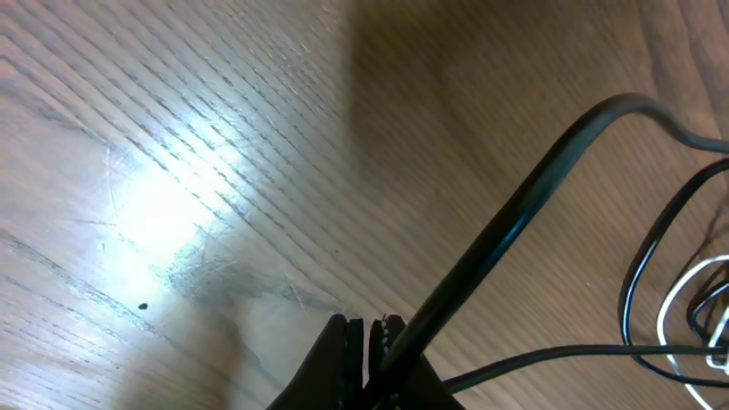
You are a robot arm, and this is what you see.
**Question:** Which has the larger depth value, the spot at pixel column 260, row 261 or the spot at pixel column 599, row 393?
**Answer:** spot at pixel column 599, row 393

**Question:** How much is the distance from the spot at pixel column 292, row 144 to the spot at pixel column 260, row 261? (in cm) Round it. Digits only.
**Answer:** 6

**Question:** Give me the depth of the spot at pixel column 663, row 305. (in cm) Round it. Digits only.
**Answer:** 23

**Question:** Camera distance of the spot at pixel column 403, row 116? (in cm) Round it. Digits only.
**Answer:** 16

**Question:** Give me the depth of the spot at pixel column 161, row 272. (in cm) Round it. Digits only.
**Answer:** 18

